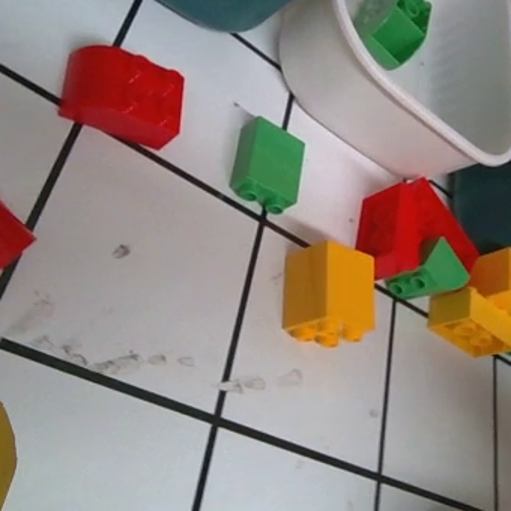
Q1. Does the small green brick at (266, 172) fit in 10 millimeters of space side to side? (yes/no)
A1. no

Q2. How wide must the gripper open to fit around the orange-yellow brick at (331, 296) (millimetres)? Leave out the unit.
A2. 43

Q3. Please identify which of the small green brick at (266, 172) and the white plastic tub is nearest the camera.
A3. small green brick

